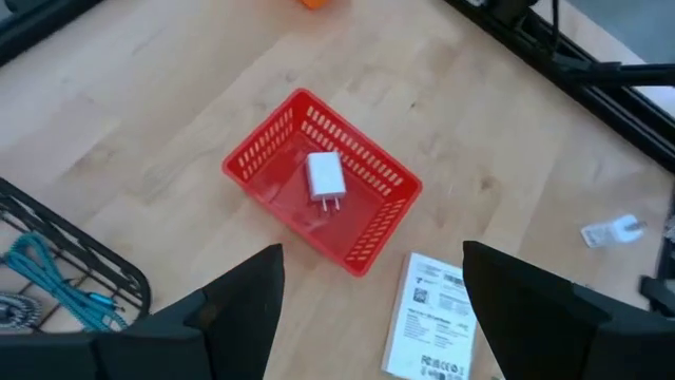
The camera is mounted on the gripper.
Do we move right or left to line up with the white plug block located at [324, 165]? Left.
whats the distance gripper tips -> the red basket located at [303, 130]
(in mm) 275 millimetres.
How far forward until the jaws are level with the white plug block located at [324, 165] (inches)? 9.2 inches.
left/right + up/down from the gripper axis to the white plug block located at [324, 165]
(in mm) Left 27 millimetres, down 35 millimetres.
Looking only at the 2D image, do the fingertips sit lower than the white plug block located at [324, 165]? Yes.
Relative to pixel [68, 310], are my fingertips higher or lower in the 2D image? Higher.
